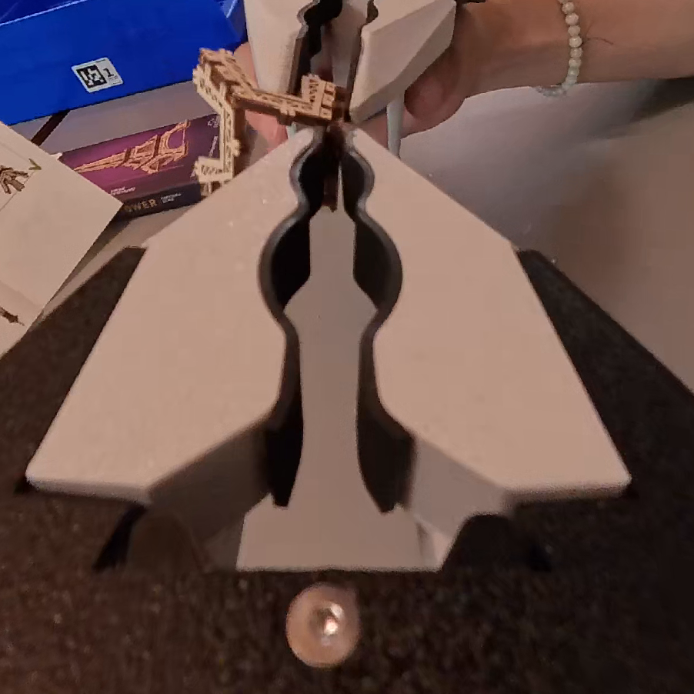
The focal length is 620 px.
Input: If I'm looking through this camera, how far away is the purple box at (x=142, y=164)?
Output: approx. 43.7 centimeters
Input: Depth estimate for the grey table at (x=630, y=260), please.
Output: approx. 29.1 centimeters
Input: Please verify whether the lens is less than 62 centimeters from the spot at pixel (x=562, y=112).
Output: yes
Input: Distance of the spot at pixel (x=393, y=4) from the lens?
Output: approx. 16.2 centimeters
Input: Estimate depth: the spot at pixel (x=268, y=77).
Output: approx. 14.8 centimeters
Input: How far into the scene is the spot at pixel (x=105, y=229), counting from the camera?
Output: approx. 41.2 centimeters
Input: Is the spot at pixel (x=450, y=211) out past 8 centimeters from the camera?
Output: yes
